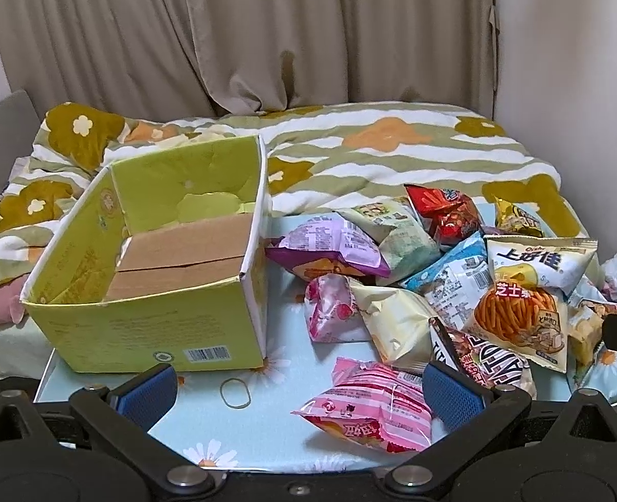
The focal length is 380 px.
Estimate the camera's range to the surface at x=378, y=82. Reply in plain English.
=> From the viewpoint of this photo, the surface at x=378, y=82 is 1.53 metres away.
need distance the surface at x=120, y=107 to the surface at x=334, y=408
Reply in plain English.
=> The straight-line distance between the surface at x=120, y=107 and the surface at x=334, y=408 is 1.70 metres.
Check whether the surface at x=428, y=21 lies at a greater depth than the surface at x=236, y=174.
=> Yes
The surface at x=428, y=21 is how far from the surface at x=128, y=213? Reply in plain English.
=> A straight line from the surface at x=128, y=213 to the surface at x=428, y=21 would be 1.41 metres long.
